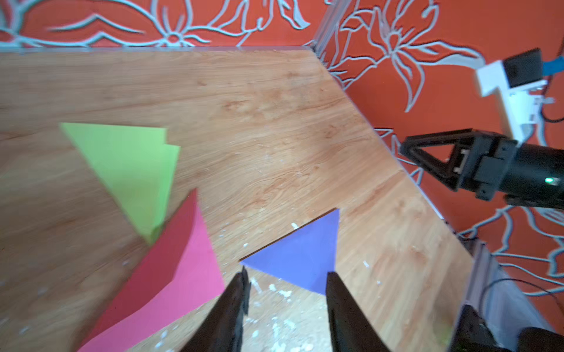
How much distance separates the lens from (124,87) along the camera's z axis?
0.325 meters

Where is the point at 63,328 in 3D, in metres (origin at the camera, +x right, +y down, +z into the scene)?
(-0.208, 0.139, 0.186)

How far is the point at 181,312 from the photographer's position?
8.83 inches

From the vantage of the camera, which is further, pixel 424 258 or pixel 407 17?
pixel 407 17

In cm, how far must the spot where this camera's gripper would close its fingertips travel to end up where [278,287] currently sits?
21.0

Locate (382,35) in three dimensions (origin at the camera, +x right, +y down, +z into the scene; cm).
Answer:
(28.5, -36.8, 57.0)

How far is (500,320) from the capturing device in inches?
16.66

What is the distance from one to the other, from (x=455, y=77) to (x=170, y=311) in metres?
0.703

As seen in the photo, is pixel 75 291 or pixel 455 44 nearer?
pixel 75 291

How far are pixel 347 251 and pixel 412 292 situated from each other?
14.9 centimetres

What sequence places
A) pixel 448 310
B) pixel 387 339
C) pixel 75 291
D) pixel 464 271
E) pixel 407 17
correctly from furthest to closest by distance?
pixel 407 17, pixel 464 271, pixel 448 310, pixel 387 339, pixel 75 291

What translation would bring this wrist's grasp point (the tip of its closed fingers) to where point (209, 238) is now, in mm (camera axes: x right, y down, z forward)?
(-103, 36, 176)

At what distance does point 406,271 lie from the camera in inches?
15.12

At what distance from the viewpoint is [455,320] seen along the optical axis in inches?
14.80

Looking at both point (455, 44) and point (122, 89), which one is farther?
point (455, 44)

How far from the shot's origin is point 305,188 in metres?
0.379

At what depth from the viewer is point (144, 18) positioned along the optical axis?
0.350 metres

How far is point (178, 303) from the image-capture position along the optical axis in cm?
22.7

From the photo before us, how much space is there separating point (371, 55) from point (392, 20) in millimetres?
88

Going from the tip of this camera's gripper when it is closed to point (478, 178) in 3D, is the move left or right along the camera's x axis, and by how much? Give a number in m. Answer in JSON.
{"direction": "right", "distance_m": 0.220}

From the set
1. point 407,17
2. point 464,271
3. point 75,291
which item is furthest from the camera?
point 407,17

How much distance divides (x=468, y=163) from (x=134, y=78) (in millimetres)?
506

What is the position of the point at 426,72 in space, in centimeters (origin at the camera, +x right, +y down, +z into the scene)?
(37.5, -24.4, 51.8)

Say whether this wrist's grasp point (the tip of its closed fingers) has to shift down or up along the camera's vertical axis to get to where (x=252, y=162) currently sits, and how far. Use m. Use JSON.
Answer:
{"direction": "up", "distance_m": 0.065}

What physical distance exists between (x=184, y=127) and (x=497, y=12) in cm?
65.9

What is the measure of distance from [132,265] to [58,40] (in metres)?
0.351

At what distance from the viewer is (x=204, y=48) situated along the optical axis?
44.3 cm
